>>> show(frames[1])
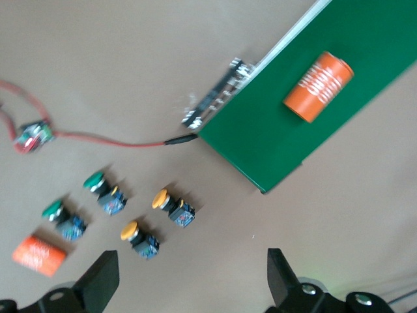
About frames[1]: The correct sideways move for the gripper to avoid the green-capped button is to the right.
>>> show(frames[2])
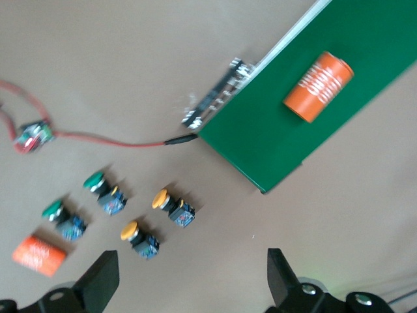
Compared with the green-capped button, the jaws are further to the right in the image.
